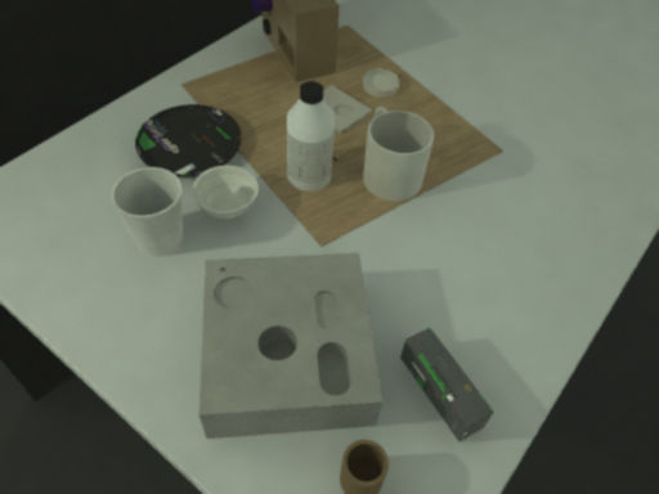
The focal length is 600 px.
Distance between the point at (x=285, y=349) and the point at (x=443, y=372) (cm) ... 17.2
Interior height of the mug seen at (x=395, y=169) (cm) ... 8.4
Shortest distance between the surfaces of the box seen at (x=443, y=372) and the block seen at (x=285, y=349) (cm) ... 3.9
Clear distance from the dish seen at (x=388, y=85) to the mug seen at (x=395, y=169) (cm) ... 11.1
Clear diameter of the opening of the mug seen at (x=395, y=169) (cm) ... 8.2
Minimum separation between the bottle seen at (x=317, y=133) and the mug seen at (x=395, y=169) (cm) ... 4.5
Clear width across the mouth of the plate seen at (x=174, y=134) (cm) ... 15.0
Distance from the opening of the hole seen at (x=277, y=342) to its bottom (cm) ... 3.2
